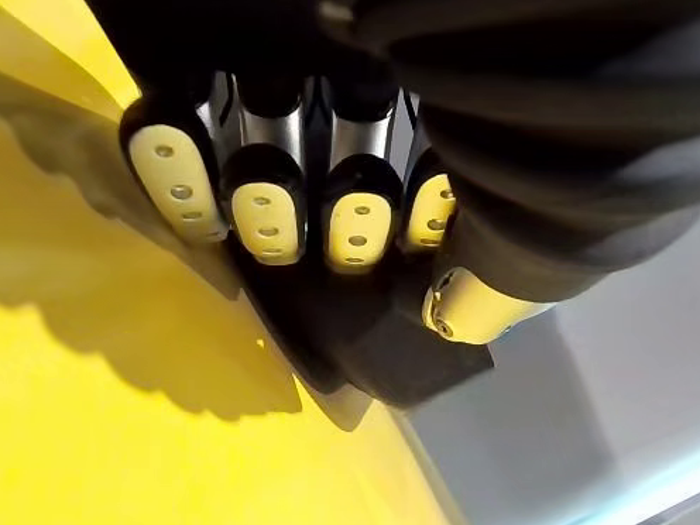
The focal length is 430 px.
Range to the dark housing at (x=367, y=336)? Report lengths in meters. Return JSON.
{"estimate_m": 0.114}

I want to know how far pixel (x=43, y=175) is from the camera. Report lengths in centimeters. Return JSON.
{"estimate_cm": 7.2}

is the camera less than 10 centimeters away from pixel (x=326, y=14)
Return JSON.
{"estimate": true}

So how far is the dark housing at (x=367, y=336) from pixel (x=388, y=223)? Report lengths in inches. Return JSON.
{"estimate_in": 1.3}

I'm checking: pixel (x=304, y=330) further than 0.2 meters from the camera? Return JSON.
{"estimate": false}

